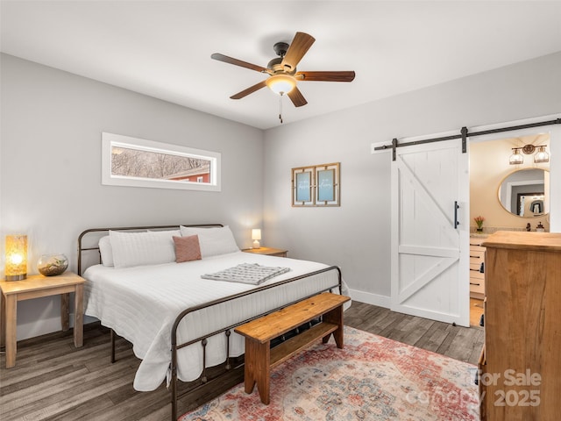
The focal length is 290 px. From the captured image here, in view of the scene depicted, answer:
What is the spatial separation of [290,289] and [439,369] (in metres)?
1.42

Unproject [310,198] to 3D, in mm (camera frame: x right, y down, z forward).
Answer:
(509, -199, 4883)

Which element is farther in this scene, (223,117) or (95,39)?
(223,117)

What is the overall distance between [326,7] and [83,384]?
3.48 meters

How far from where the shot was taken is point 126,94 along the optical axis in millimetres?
3750

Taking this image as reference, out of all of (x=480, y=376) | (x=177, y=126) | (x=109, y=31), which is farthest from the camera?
(x=177, y=126)

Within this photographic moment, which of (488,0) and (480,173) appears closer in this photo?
(488,0)

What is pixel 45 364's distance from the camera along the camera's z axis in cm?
256

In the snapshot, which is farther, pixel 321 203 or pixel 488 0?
pixel 321 203

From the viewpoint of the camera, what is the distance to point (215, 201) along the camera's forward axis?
189 inches

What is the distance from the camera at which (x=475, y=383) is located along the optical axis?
213 centimetres

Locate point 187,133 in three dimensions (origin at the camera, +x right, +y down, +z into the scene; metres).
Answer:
(-1.42, -1.17, 4.41)

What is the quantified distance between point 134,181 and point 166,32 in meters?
1.97

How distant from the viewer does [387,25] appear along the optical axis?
2461 mm

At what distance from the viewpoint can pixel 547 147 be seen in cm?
441

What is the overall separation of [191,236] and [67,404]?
80.2 inches

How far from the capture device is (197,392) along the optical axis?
2.17 meters

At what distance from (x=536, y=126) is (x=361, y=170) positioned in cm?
196

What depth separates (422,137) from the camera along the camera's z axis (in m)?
3.72

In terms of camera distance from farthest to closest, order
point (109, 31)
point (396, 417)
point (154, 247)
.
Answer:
1. point (154, 247)
2. point (109, 31)
3. point (396, 417)

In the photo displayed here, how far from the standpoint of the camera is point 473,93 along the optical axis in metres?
3.34

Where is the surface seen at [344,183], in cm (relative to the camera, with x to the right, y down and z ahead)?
(98, -41, 449)

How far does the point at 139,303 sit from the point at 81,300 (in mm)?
1120
